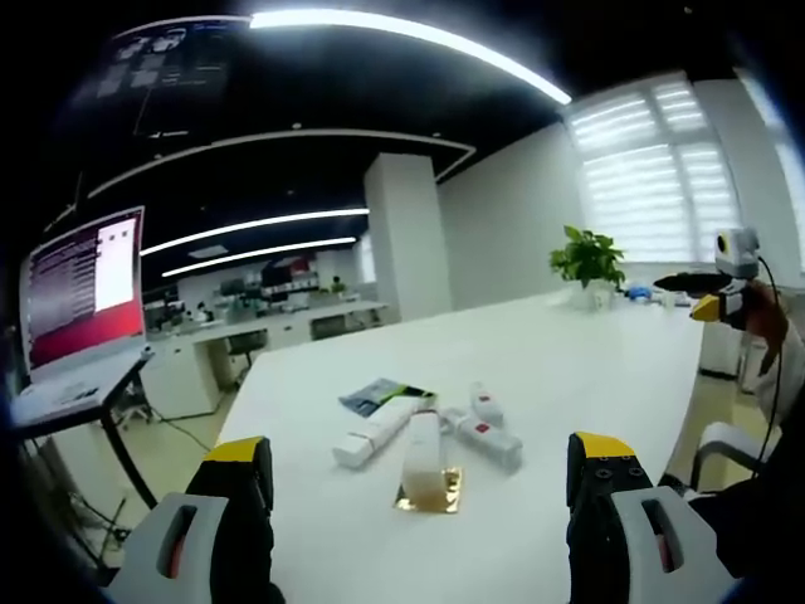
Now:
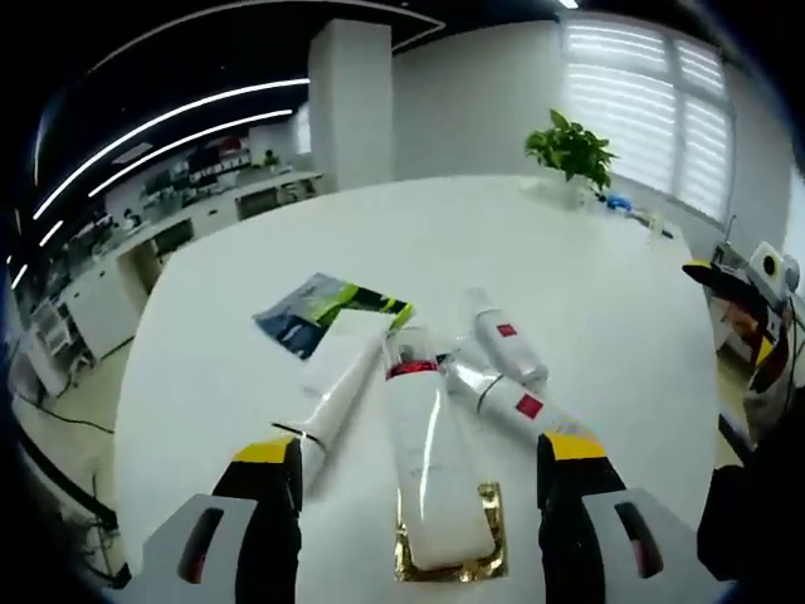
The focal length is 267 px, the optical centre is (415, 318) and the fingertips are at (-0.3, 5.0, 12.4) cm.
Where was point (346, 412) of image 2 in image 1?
[388, 438]
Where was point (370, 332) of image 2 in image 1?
[408, 405]
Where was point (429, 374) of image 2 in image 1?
[431, 414]
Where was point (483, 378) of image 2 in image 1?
[462, 418]
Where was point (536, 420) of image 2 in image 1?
[485, 434]
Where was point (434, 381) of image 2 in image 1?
[432, 416]
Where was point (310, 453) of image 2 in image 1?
[364, 446]
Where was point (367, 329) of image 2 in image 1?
[407, 404]
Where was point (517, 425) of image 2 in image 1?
[476, 438]
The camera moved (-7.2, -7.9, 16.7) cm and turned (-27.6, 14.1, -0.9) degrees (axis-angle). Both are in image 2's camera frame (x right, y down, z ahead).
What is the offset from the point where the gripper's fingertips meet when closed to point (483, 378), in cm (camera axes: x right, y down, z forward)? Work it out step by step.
Match in image 1: (462, 418)
Lens distortion: too large to triangulate
Depth by eye ≈ 18.0 cm
Right of the camera ≈ 4.8 cm
Down from the camera ≈ 4.2 cm
From the fingertips = (right, down, depth) - fingertips = (4.8, 4.2, 18.0) - (-0.3, 5.0, 12.4) = (5.1, -0.8, 5.6) cm
Between the fingers? no
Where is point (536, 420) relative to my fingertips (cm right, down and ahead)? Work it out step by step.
Match in image 1: (485, 434)
Lens distortion: large, but it mostly cancels out here
Corrected for the turn = (485, 434) rotated by (27.6, -14.1, 0.9) degrees = (413, 297)
Disparity in x = 413 - 536 = -123 px
Pixels from centre = 413 - 415 = -2 px
Depth = (focal length × move right - pixels from centre × move ahead) / disparity = (267 × (-7.2) - (-2) × 16.7) / (-123) = (-1922.4 - (-33.4)) / (-123) = -1889 / (-123) = 15.4 cm
Right of the camera ≈ 8.0 cm
Down from the camera ≈ 6.7 cm
From the fingertips = (right, down, depth) - fingertips = (8.0, 6.7, 15.4) - (-0.3, 5.0, 12.4) = (8.3, 1.7, 3.0) cm
Between the fingers? no
